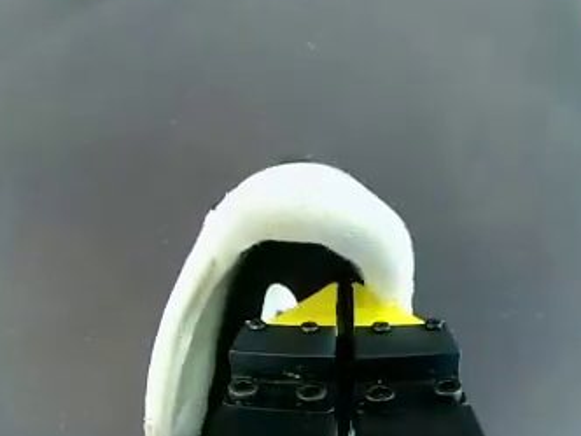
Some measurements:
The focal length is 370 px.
Operator: Tell me the distance from the viewpoint to point (147,321). Use m. Use a full sentence.
Robot: The camera's distance to point (147,321) comes out to 0.180 m.
Operator: Am I right that point (399,370) is closer to the camera than point (104,403), or not? True or false?
Robot: true
Operator: Could you estimate how far point (158,305) is from the camera (m)? Use a full sentence.
Robot: Seen from the camera, point (158,305) lies at a depth of 0.181 m.
Operator: Distance of point (480,189) from the lens (m)? Use a full sentence.
Robot: The image puts point (480,189) at a depth of 0.197 m.
